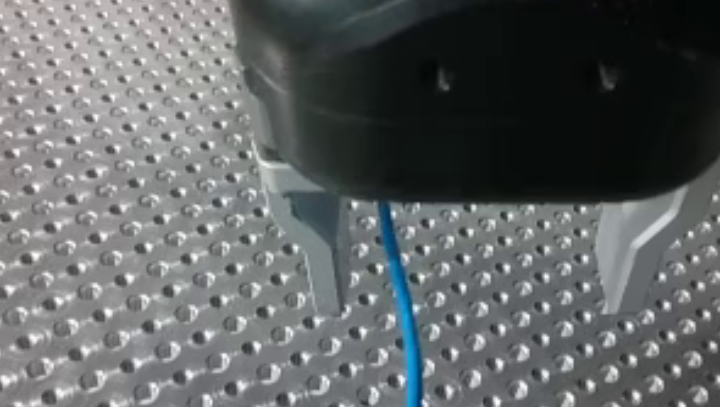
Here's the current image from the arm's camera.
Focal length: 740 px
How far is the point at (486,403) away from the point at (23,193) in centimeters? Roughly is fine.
23 cm

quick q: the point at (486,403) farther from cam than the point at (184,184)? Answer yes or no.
no

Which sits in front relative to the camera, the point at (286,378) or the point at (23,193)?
the point at (286,378)

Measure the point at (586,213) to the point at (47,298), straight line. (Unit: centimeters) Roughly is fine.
26 cm

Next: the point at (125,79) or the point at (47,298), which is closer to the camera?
the point at (47,298)

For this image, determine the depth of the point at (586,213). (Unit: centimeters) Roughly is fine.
39 cm

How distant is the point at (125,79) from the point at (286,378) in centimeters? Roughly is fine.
22 cm

